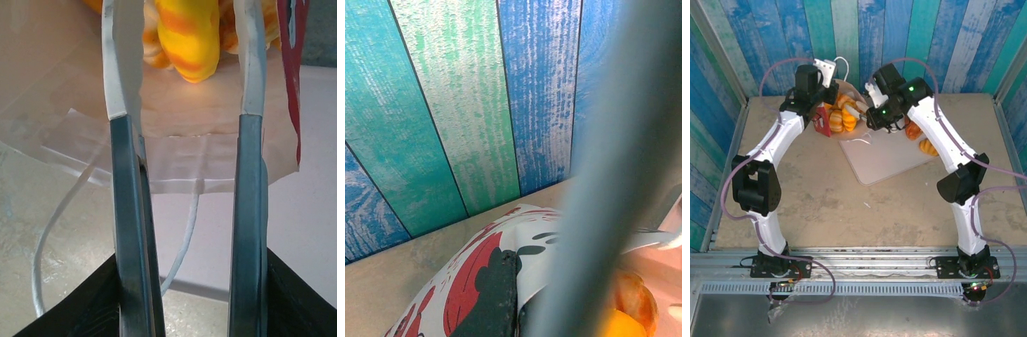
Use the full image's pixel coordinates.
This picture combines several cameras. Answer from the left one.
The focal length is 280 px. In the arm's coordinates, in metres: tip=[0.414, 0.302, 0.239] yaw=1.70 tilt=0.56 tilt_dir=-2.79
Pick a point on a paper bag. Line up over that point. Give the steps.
Paper bag: pixel (69, 91)
Where the gripper would land: (221, 207)
Error right in the picture ≈ -0.113 m
Error up in the picture ≈ 0.101 m
Picture right, in the arm's axes = (cos(yaw), sin(yaw)) = (cos(1.70), sin(1.70)) = (-0.129, 0.992)
Picture up, in the arm's axes = (-sin(yaw), cos(yaw)) = (-0.992, -0.129)
Move = error right × picture right + error up × picture up = -0.113 × (-0.129, 0.992) + 0.101 × (-0.992, -0.129) = (-0.086, -0.125) m
Goal = tip + move = (0.414, 0.302) + (-0.086, -0.125) = (0.328, 0.177) m
Length of the move = √((-0.086)² + (-0.125)²) = 0.152 m
Lined up to begin with (within 0.02 m)? 0.152 ≥ 0.02, so no
